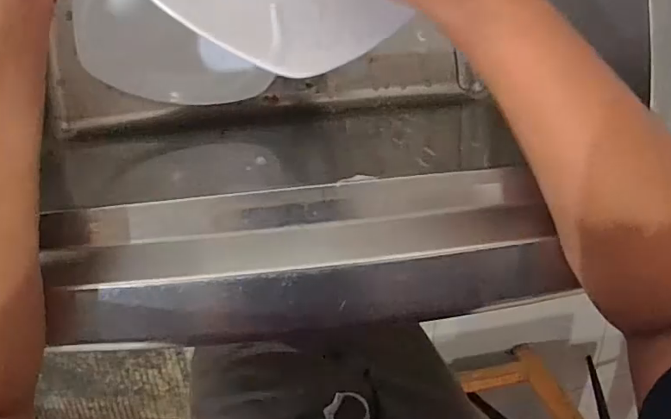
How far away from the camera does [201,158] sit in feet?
1.772

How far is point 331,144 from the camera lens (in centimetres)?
56.5

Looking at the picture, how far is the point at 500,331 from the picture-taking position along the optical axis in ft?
4.510

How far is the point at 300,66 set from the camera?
248mm

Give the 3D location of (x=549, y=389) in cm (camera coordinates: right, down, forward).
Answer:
(58.3, 48.4, 129.6)

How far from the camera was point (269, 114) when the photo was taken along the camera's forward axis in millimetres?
548

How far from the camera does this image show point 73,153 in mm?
523

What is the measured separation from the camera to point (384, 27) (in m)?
0.278

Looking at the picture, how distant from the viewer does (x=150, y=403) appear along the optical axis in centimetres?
142.5

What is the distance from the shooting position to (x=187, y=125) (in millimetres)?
533

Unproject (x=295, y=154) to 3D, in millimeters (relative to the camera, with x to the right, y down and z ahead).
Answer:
(-42, -58, 558)

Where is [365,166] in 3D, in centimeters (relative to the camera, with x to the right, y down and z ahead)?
(3.3, -4.6, 57.8)
